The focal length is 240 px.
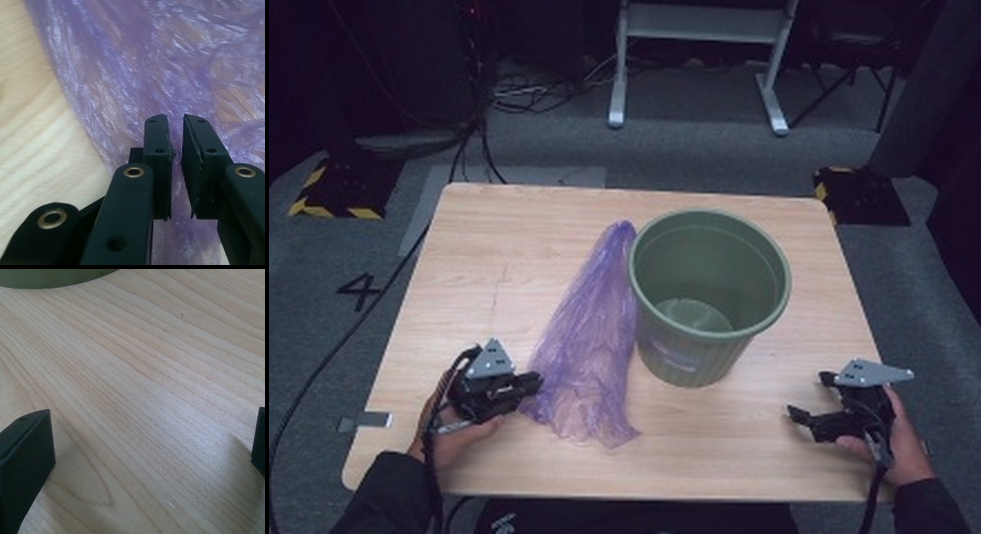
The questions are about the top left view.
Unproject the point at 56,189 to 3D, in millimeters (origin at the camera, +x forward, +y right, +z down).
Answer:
(122, -37, 28)

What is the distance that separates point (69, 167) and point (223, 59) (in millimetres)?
115

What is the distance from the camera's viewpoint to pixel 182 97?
13.0 cm

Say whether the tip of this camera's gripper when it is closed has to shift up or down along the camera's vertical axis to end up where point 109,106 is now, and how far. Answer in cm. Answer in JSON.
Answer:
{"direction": "up", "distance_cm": 2.1}

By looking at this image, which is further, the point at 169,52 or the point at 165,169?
the point at 169,52

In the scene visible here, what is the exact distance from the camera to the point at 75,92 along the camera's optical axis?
0.14 metres

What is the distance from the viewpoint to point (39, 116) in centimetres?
14.4

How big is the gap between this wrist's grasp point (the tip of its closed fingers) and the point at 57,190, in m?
0.06

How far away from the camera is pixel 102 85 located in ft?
0.44

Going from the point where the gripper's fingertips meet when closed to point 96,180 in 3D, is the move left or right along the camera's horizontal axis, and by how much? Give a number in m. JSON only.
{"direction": "left", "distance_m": 0.038}

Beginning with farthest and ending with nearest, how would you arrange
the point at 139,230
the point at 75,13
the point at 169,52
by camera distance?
the point at 75,13
the point at 169,52
the point at 139,230

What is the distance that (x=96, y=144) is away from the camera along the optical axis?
0.12 m

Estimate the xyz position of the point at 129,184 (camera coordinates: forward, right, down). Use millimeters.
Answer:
(69, -1, 15)

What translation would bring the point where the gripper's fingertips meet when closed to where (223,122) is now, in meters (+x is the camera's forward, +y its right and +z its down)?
(0.008, 0.026, -0.013)

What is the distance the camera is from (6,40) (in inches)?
7.01

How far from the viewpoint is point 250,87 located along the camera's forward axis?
13.5 centimetres

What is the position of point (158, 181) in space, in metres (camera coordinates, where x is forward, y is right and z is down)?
(0.080, 0.009, 0.016)

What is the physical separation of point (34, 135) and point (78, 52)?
58mm

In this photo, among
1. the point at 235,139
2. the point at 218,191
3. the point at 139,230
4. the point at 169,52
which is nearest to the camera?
the point at 139,230

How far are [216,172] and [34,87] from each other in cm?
12.5

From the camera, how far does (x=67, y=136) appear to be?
0.14 meters

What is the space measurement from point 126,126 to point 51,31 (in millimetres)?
103

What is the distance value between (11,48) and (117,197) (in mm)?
155

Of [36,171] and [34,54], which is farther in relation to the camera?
[34,54]

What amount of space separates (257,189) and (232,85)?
0.09m

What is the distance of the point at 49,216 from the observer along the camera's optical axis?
0.06 metres

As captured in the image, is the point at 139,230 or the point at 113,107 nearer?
the point at 139,230
